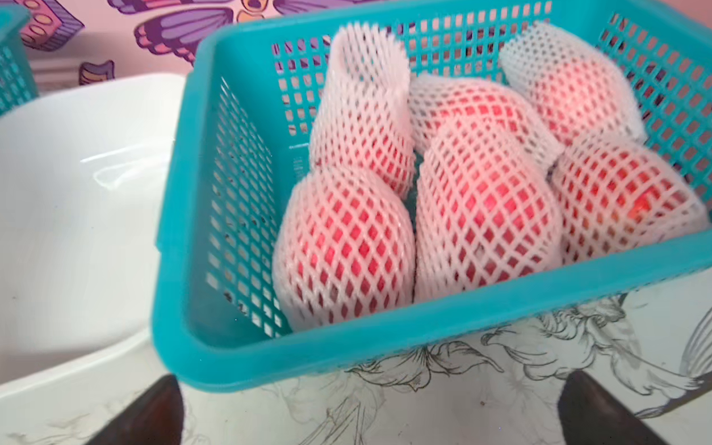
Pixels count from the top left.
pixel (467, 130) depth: 24 centimeters.
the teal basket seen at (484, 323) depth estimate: 14 centimeters.
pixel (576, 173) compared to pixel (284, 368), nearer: Pixel (284, 368).
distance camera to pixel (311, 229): 21 centimeters.
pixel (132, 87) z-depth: 32 centimeters.
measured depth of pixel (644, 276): 14 centimeters.
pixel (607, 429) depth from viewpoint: 8 centimeters.
